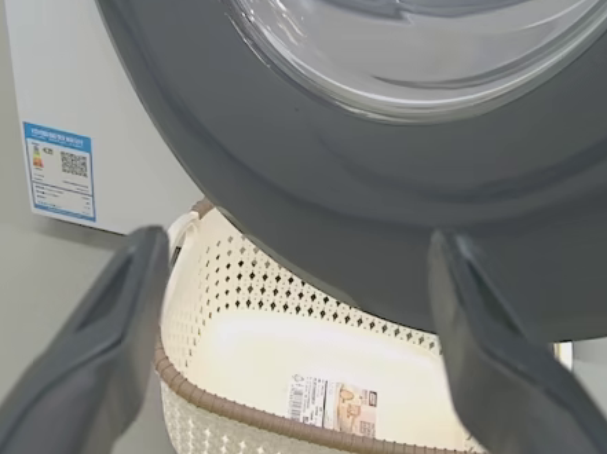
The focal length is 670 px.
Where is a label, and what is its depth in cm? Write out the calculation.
Pixel: (331, 403)
Opposite edges: (289, 395), (375, 414)
Span in pixels = sqrt((375 - 289)**2 + (414 - 395)**2) = 88 px
Real span ~ 7.5 cm
Depth = focal length * real span / span in pixels = 670 * 7.5 / 88 = 57.1 cm
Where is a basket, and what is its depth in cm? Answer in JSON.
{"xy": [270, 351], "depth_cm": 61.2}
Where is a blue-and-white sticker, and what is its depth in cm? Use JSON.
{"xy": [61, 158], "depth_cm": 62.5}
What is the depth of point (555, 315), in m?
0.256
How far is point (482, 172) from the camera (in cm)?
28.9
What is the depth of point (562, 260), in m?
0.255
